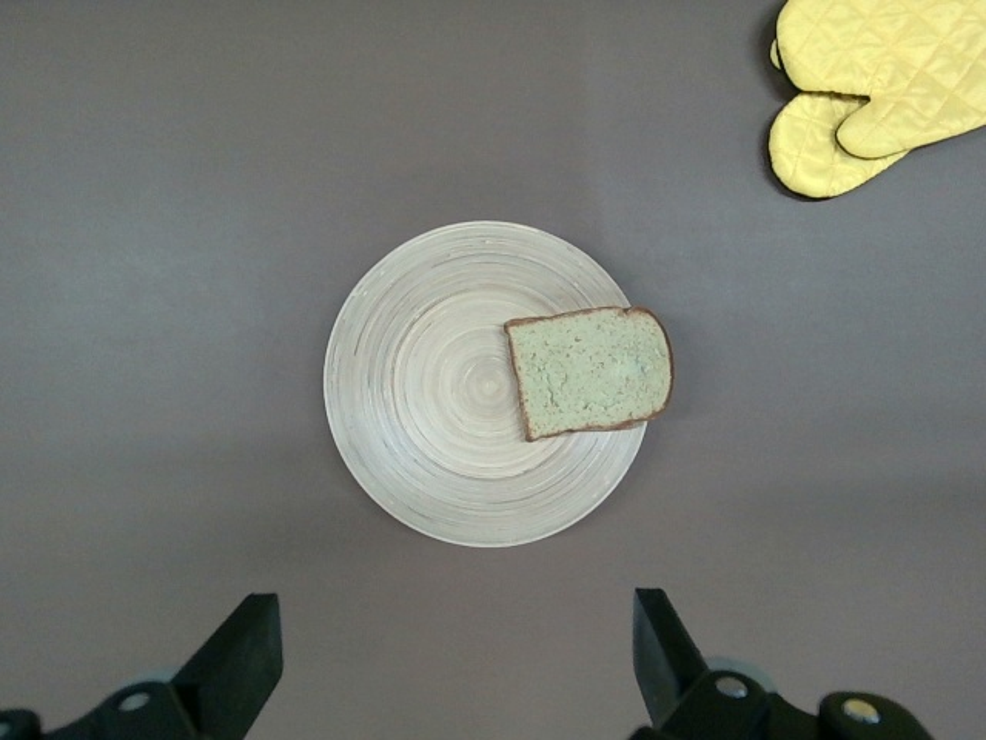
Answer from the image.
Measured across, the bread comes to 138mm.
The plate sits 579mm from the camera.
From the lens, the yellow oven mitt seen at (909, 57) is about 521mm away.
